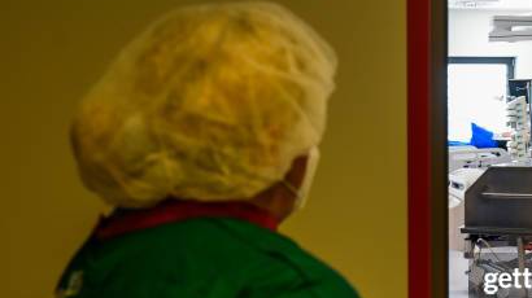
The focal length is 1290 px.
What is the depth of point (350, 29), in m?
1.850
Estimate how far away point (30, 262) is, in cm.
182.2
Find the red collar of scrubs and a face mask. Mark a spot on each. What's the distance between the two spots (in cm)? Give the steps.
Red collar of scrubs: at (181, 215), depth ≈ 137.6 cm
Face mask: at (306, 180), depth ≈ 142.6 cm
Gap in the image plane ≈ 13.6 cm
Depth gap = 142.6 - 137.6 = 5.0 cm
Total distance = sqrt(gap in the image plane^2 + depth gap^2) = sqrt(13.6^2 + 5.0^2) = 14.5 cm
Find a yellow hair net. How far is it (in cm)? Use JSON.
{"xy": [204, 106], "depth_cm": 135.0}
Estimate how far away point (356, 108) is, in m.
1.863
